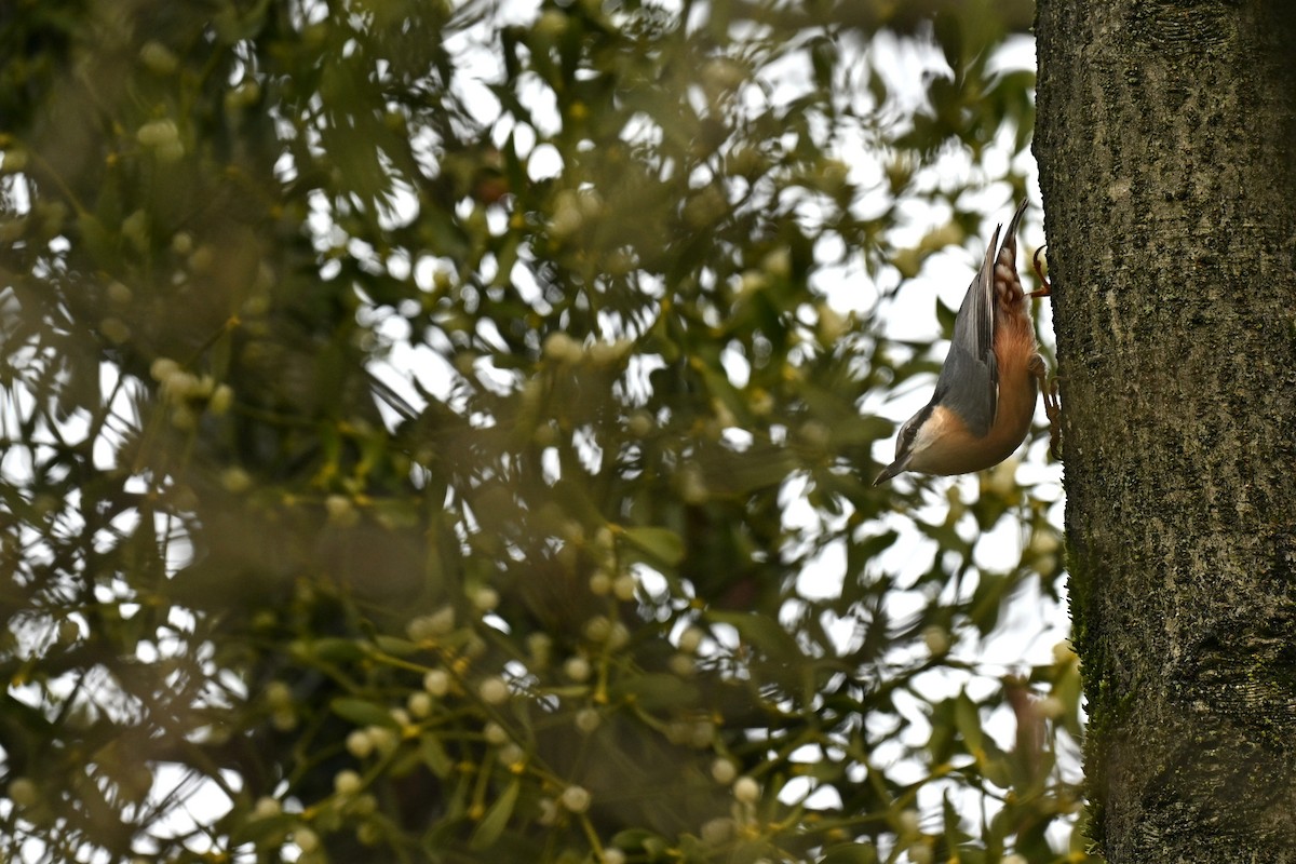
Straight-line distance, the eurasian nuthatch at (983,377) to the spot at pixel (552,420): 196 millimeters.
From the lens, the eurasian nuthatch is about 813 millimeters away.
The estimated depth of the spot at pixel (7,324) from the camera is 872 millimeters.
